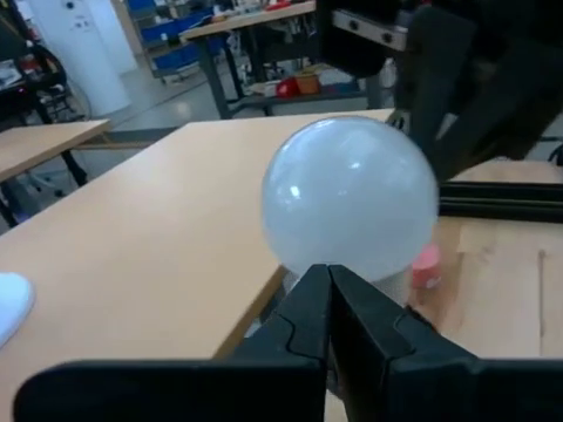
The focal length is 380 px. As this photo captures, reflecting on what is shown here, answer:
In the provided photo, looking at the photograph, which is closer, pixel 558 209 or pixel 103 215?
pixel 558 209

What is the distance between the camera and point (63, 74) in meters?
2.06

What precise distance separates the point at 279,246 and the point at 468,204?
48.5cm

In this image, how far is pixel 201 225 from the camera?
0.69m

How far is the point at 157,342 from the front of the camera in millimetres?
469

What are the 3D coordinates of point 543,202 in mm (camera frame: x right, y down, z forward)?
(356, -12, 500)

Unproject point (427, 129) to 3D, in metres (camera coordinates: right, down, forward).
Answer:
(0.058, -0.032, 0.148)

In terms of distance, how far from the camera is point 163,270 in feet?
1.97

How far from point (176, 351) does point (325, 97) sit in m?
2.21

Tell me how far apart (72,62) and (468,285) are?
4.82 m

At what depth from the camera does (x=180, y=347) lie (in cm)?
45.5

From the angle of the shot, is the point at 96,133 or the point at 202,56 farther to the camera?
the point at 202,56

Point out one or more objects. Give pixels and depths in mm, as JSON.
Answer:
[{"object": "globe", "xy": [329, 253], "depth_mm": 124}]

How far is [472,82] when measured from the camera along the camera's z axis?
165 millimetres

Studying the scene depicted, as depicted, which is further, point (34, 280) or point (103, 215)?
point (103, 215)

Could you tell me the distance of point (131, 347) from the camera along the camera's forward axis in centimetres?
47.2

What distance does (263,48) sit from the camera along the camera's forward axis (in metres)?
2.89

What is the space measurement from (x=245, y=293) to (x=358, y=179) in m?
0.41
